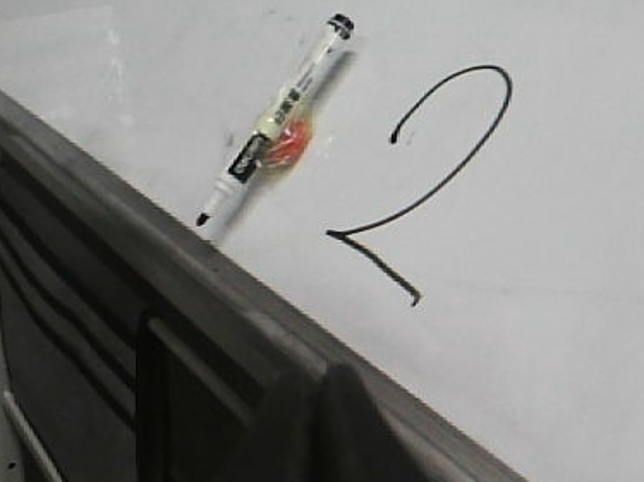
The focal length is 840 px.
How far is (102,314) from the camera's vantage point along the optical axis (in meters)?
0.712

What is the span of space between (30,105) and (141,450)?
0.975ft

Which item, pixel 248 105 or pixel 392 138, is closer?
pixel 392 138

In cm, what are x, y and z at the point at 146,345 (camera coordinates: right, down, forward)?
(-13.2, 7.9, 64.2)

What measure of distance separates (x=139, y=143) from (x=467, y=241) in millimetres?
284

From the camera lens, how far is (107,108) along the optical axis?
2.023ft

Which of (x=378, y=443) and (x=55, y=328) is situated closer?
(x=378, y=443)

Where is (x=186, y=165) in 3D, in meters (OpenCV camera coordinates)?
(-0.084, -0.047, 0.516)

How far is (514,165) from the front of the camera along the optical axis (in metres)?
0.361

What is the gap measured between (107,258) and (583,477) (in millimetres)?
484

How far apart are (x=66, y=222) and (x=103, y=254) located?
0.091 meters

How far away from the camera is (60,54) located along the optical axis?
71.3 cm

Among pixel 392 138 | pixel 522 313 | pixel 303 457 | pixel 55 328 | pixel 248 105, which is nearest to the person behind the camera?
pixel 303 457

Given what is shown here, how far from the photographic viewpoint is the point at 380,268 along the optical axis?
37.9 cm

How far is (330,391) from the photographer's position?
0.341ft

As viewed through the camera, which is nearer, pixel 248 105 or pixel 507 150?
pixel 507 150

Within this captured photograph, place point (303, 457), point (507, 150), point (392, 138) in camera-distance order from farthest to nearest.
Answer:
point (392, 138), point (507, 150), point (303, 457)

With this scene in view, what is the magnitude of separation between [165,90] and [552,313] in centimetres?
35.1

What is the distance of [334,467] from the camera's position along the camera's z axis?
9.0cm

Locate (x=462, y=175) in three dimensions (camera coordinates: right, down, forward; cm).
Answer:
(6.3, -2.9, 37.6)

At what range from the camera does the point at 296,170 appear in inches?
17.68

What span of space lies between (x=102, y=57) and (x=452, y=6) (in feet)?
1.088

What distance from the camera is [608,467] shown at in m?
0.277
